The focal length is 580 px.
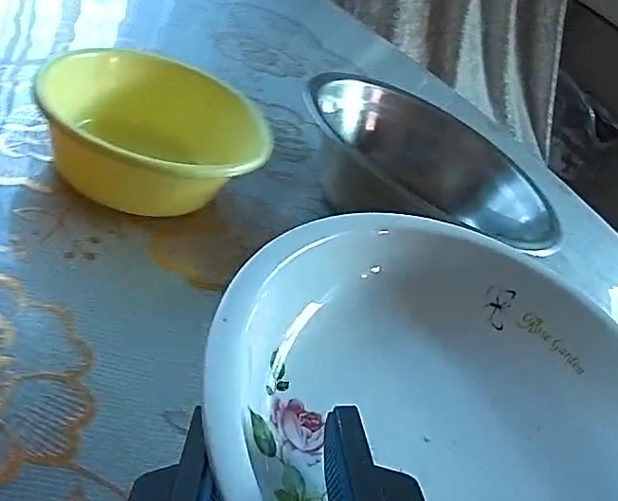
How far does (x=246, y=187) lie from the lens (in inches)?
12.36

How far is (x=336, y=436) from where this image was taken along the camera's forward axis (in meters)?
0.106

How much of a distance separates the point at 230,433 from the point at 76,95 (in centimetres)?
22.1

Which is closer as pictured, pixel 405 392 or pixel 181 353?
pixel 405 392

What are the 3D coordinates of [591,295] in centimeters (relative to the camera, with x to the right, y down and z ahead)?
(22.3, 3.3, 41.9)

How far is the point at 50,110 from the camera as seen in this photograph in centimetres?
21.5

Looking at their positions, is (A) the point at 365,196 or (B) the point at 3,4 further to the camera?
(B) the point at 3,4

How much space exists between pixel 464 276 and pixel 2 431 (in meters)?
0.149

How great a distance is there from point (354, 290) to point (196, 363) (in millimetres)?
79

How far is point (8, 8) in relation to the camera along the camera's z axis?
14.69 inches

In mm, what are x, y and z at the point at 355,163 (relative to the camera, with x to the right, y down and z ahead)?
(23, -42, 281)

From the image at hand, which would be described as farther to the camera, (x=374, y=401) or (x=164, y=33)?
(x=164, y=33)

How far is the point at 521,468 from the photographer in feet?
0.512

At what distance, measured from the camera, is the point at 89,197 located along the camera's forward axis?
0.805 ft

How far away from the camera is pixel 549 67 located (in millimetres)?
1417

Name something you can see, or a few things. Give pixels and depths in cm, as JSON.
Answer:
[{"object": "yellow bowl", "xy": [151, 130], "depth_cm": 29.9}, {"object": "steel bowl", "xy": [430, 163], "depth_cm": 37.7}, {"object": "white rose-patterned plate", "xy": [478, 395], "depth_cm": 16.6}]

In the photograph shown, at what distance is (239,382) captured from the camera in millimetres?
109

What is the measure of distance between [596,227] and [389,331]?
48.6cm
